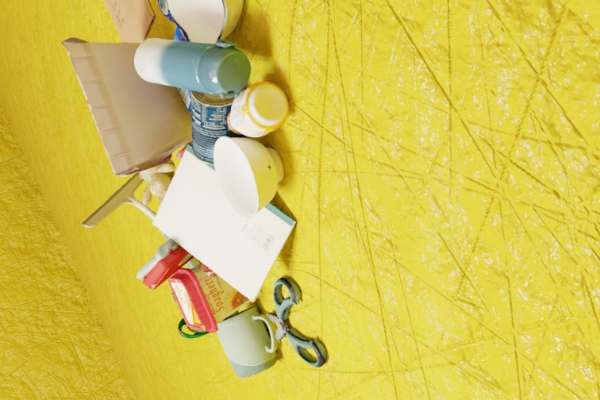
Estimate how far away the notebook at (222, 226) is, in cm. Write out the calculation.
Edge pixels: (167, 191), (275, 261)
Real size ≈ 19.2 cm
Size in the image = sqrt((275 - 167)^2 + (261 - 191)^2) = 129 px
Focal length ≈ 730 px
Depth = focal length * real size / size in the image = 730 * 19.2 / 129 = 108.7 cm
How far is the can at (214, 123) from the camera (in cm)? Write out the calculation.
Edge pixels: (213, 94), (209, 164)
Real size ≈ 9.9 cm
Size in the image = sqrt((213 - 209)^2 + (164 - 94)^2) = 70 px
Depth = focal length * real size / size in the image = 730 * 9.9 / 70 = 103.2 cm
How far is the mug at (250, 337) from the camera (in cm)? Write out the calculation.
Edge pixels: (234, 314), (263, 371)
Real size ≈ 11.0 cm
Size in the image = sqrt((263 - 234)^2 + (371 - 314)^2) = 64 px
Depth = focal length * real size / size in the image = 730 * 11.0 / 64 = 125.5 cm
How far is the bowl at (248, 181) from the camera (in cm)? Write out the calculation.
Edge pixels: (248, 138), (248, 217)
Real size ≈ 10.8 cm
Size in the image = 217 - 138 = 79 px
Depth = focal length * real size / size in the image = 730 * 10.8 / 79 = 99.8 cm
